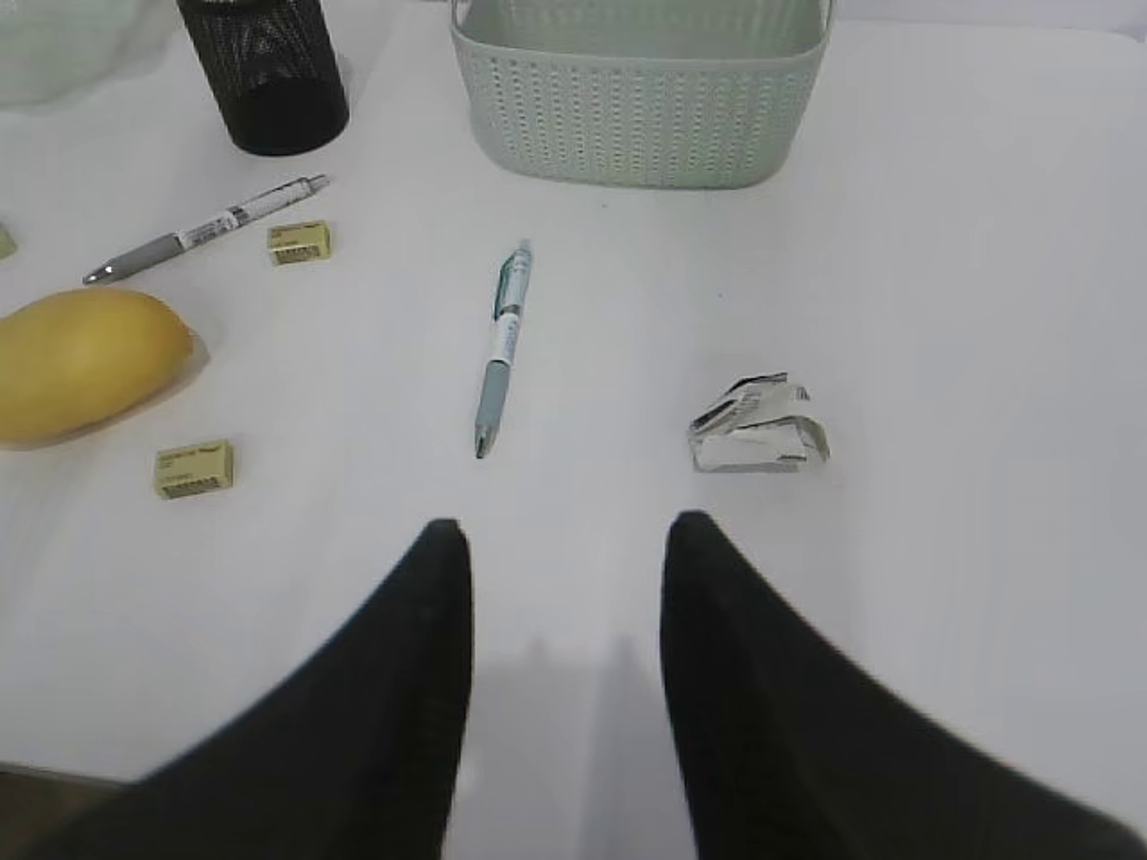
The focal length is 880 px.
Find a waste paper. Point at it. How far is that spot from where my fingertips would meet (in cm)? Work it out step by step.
Where the fingertips would meet: pixel (568, 581), depth: about 12.1 cm
Waste paper: pixel (757, 429), depth: about 40.1 cm
Forward = object depth - fingertip depth = 40.1 - 12.1 = 28.0 cm
Right of the fingertips: about 8.3 cm
Down from the fingertips: about -1.1 cm
Total distance = sqrt(forward^2 + right^2 + down^2) = sqrt(28.0^2 + 8.3^2 + (-1.1)^2) = 29.2 cm
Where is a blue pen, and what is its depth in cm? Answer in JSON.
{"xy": [504, 343], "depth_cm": 43.6}
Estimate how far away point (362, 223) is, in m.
0.51
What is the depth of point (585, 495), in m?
0.39
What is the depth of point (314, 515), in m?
0.39
